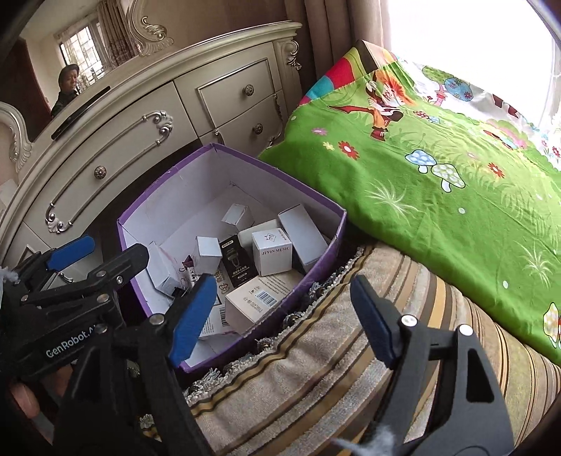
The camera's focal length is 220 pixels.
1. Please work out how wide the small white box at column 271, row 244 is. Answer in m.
0.046 m.
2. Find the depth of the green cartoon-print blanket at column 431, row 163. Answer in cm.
26.1 cm.
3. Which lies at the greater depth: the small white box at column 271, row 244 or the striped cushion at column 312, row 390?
The small white box.
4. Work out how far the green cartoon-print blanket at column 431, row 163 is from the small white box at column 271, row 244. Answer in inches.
10.2 in.
